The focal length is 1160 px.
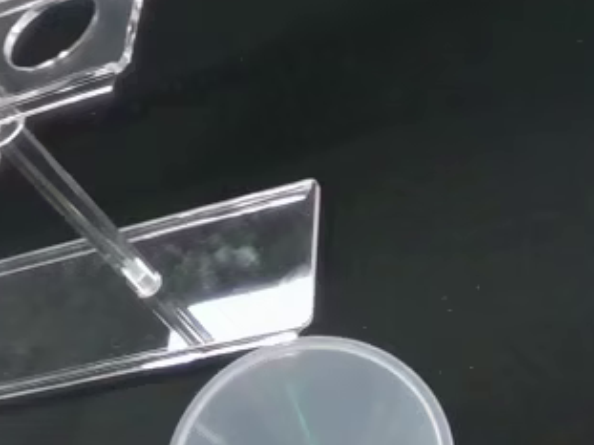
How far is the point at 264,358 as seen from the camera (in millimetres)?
386

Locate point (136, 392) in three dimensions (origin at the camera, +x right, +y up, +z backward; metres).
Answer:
(-0.085, -0.090, -0.610)

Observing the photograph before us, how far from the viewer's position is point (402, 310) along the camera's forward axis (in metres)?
0.567

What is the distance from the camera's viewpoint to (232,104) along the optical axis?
71.5cm

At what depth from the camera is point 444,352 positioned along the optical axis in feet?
1.779

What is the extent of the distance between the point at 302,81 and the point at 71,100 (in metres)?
0.245

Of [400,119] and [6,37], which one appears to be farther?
[400,119]

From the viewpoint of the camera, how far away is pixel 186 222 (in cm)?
67.0

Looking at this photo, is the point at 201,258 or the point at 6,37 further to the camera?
the point at 201,258

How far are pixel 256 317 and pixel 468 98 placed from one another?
164mm

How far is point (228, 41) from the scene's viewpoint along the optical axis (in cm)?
75.4

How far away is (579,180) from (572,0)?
124 millimetres

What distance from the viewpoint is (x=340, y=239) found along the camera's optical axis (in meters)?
0.611

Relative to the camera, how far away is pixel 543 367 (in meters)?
0.516

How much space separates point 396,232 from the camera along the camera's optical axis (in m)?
0.598

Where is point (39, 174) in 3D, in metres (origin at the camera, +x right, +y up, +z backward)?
(-0.122, 0.023, -0.547)

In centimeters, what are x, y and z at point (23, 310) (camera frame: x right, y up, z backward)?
(-16.2, -5.2, -68.6)

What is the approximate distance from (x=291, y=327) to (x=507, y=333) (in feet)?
0.370

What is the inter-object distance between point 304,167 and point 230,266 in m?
0.072

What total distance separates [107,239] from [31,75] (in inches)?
6.02
